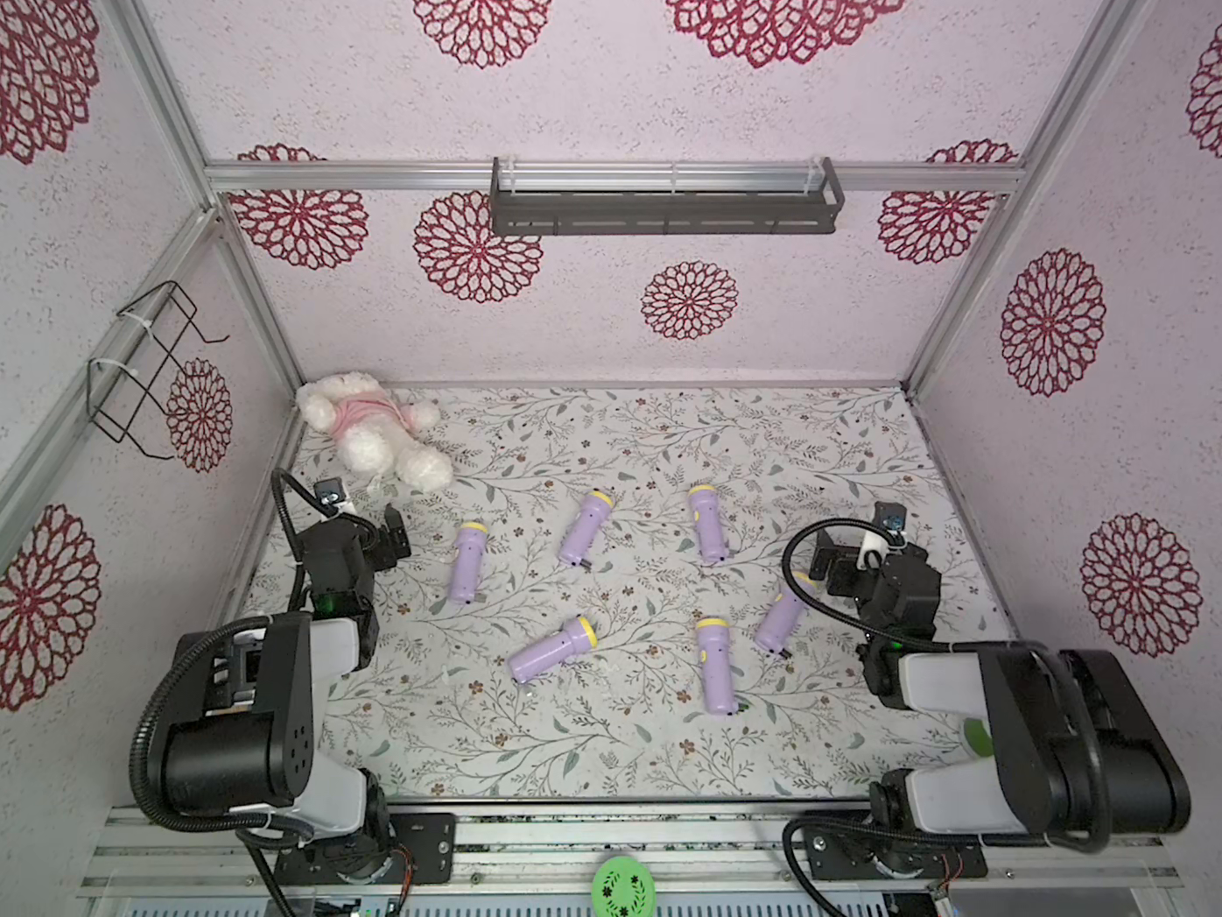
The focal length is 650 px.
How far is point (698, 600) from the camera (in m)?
0.96
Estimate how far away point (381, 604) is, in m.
0.95
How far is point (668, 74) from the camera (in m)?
0.86
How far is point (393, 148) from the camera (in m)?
0.93
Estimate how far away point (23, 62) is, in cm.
65.6
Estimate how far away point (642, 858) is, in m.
0.78
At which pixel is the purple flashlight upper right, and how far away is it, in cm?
(704, 500), 104.5 cm
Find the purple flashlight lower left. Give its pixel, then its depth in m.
(582, 636), 0.886 m
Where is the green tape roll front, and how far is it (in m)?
(621, 885), 0.691 m
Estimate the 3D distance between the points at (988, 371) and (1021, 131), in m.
0.36
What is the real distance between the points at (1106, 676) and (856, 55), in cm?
76.0
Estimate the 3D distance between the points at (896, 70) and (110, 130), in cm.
98.3
